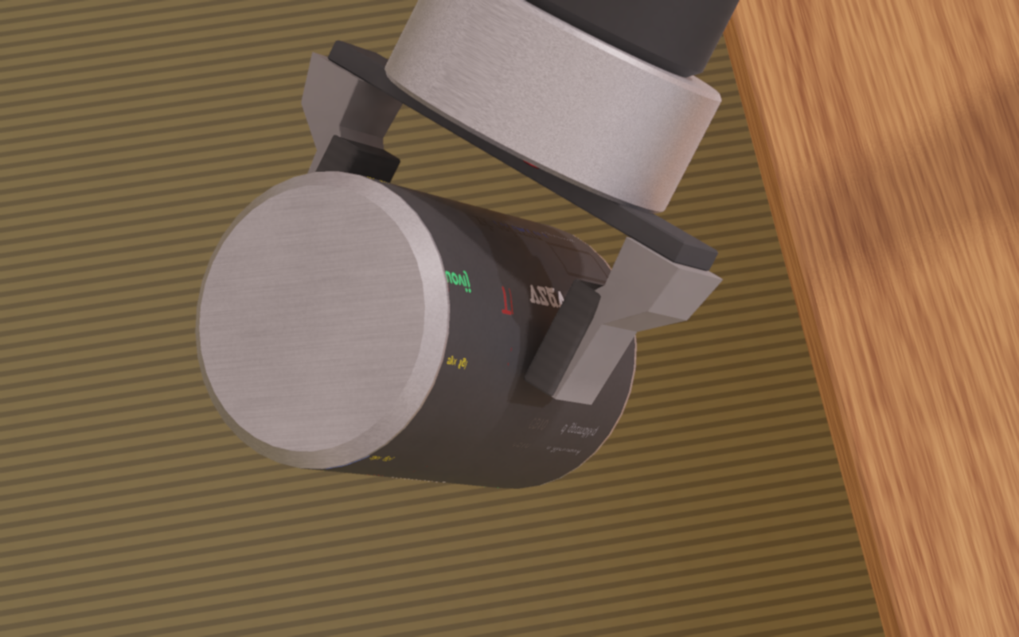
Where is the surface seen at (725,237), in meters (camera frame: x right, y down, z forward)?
(0.145, -0.054, 1.978)

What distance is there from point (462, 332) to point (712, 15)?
10.4 cm

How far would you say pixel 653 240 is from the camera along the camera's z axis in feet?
2.412

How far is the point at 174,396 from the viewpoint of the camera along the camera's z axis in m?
1.916

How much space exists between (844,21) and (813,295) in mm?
133

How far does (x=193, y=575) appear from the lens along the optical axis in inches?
72.99

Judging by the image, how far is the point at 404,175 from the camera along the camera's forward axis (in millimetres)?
2001

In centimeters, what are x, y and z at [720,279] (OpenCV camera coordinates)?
(5.3, -1.0, 74.8)

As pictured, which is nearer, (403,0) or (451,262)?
(451,262)

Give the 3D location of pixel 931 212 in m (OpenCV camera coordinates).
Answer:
(0.170, -0.043, 1.192)

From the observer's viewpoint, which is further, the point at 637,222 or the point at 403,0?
the point at 403,0

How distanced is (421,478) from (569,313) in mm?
63

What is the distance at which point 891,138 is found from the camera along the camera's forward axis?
3.967 feet

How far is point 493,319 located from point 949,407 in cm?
45.1

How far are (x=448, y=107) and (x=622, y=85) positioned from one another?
4.3cm

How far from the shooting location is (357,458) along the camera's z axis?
72.2cm

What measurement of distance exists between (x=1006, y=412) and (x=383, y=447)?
0.482 meters

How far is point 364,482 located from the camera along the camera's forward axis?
1887 mm

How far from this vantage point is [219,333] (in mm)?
741

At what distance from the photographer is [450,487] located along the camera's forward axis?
74.22 inches
